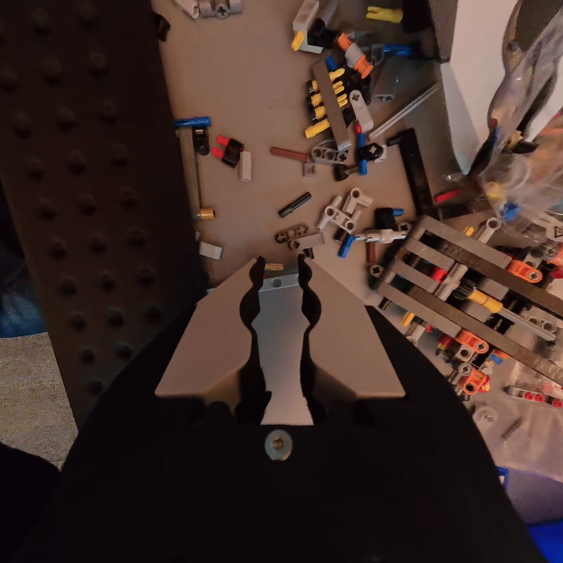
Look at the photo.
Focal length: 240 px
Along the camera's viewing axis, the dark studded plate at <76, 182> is 12.9 cm out.
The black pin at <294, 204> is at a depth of 15.3 cm.
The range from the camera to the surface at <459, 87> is 10.8 cm.
